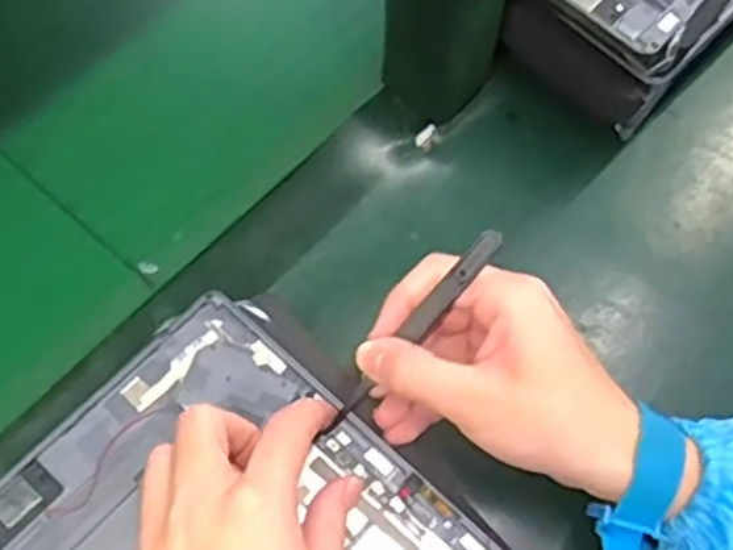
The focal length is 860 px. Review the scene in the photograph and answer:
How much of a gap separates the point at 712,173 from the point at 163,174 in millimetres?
307

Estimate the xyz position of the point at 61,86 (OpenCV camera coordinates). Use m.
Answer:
(-0.175, -0.109, 0.506)

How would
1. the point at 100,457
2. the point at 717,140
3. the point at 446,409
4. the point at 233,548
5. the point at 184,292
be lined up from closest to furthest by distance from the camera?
the point at 233,548, the point at 446,409, the point at 100,457, the point at 184,292, the point at 717,140

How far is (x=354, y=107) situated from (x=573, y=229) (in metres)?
0.14

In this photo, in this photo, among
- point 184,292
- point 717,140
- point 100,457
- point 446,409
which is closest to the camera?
point 446,409

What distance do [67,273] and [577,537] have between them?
28.5 centimetres

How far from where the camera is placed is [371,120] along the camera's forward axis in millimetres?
469

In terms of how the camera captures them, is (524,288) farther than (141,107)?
No

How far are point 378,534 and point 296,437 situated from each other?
0.06m

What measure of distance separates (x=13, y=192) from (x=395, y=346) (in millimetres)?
239

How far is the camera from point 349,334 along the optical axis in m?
0.42

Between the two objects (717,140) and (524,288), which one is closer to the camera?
(524,288)

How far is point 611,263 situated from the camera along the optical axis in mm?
446

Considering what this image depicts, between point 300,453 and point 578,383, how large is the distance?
11.2cm

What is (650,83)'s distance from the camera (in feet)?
1.39

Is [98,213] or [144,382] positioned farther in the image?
[98,213]

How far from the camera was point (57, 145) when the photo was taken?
19.07 inches

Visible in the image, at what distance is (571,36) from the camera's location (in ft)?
1.41

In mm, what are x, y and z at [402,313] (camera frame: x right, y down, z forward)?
(15, 16, 364)

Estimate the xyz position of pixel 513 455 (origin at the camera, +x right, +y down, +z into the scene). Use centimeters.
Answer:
(5.9, 7.3, 34.3)

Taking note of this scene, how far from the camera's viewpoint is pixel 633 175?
0.47 m

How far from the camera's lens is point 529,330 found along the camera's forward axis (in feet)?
1.12

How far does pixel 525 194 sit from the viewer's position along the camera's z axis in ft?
1.51
